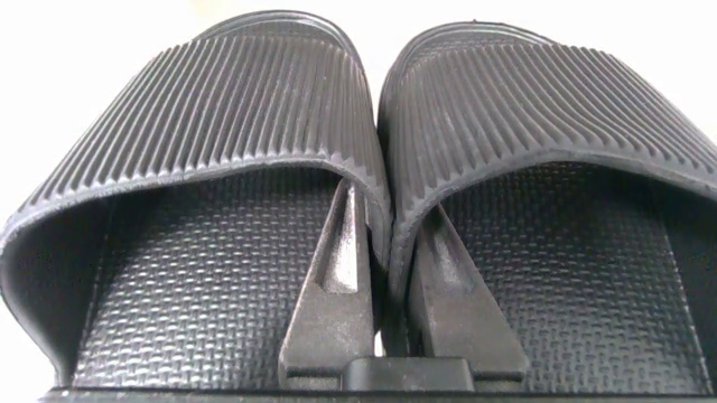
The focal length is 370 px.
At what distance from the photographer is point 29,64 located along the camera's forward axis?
9.08 inches

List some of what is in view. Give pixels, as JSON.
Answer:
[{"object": "black slippers", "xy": [224, 123]}]

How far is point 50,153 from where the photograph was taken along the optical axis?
22.2 centimetres

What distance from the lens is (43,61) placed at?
0.749 feet
